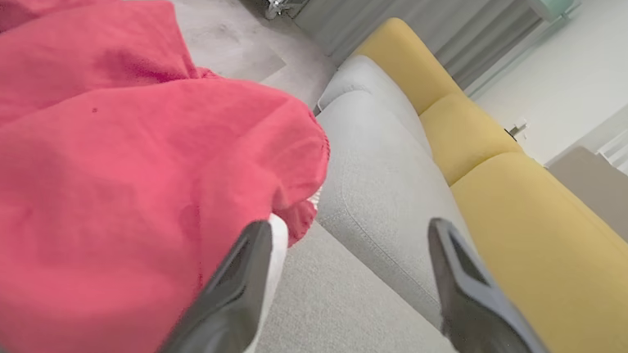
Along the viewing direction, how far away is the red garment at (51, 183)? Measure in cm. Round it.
Approximately 13 centimeters.

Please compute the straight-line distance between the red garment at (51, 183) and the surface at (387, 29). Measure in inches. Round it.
Approximately 109 inches.

